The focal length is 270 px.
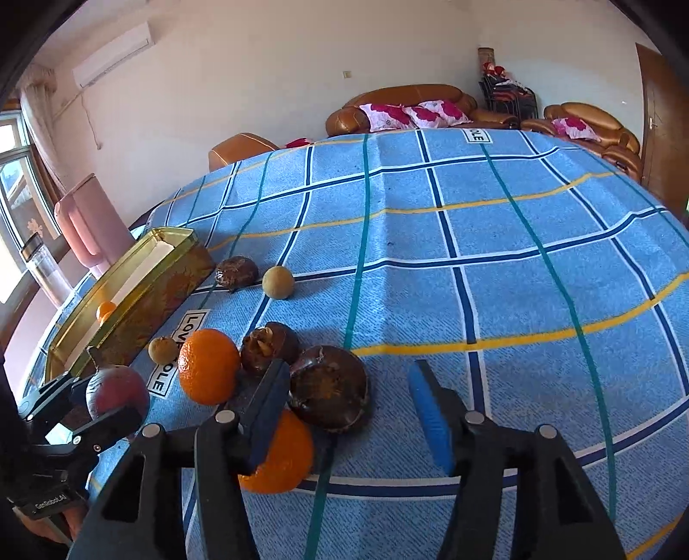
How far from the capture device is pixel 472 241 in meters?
0.201

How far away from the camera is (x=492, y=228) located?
0.666 ft

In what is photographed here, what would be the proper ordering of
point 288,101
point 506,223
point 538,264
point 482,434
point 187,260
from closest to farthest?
point 482,434 → point 538,264 → point 506,223 → point 187,260 → point 288,101

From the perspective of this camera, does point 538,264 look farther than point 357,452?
Yes

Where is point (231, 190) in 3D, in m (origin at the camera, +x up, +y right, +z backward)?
(0.168, -0.185, -0.366)

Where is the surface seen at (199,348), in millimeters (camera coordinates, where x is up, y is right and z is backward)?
(-29, -84, -131)

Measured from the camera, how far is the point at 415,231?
22.6 centimetres

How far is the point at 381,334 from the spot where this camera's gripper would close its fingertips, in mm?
37

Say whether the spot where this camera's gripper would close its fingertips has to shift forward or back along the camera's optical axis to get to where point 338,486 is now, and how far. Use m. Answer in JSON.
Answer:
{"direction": "back", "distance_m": 0.027}

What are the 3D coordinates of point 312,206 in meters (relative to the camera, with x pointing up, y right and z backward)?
(0.108, -0.042, -0.303)

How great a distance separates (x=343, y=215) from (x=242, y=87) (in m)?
2.499

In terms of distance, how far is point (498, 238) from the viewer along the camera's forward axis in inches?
7.63

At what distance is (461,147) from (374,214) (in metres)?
0.155

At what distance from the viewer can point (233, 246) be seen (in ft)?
0.946

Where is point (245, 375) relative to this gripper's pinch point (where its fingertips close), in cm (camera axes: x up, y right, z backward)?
(-1.5, -6.7, -2.8)

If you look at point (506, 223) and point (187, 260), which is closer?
point (506, 223)

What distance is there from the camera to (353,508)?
9.2cm

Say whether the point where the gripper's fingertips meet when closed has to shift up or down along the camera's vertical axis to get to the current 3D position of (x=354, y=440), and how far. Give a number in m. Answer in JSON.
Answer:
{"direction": "down", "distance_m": 0.035}

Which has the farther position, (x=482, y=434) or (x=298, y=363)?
(x=298, y=363)

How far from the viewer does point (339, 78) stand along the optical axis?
2026 millimetres

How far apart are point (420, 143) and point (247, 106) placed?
2421mm

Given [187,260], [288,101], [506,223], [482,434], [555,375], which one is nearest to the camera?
[482,434]

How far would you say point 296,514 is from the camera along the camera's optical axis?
0.308 ft

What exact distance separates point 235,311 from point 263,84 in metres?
2.614

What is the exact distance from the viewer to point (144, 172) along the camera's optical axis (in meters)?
1.687

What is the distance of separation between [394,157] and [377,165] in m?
0.025

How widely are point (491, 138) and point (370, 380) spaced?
0.332 m
